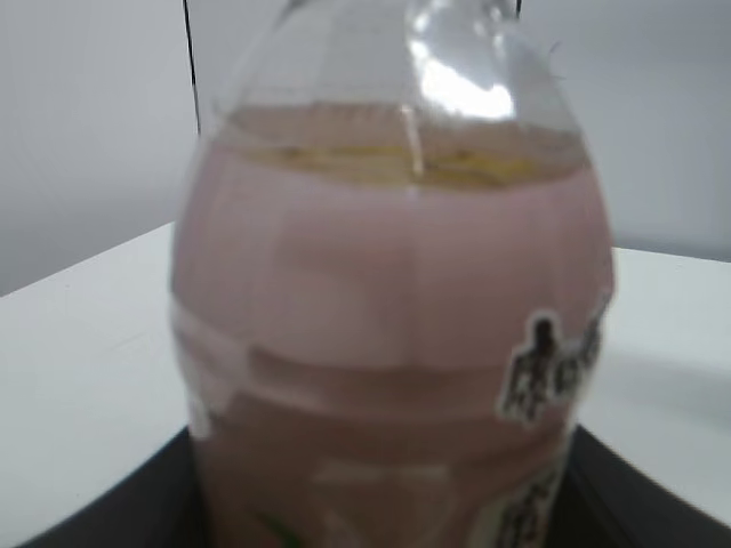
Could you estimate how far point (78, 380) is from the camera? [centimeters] About 29.4 cm.
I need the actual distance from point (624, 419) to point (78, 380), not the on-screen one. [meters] About 0.272 m.
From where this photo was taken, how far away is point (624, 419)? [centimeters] About 26.5 cm.
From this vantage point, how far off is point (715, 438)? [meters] About 0.253 m.
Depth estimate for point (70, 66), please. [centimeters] About 48.4 cm.
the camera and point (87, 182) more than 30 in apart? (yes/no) No.
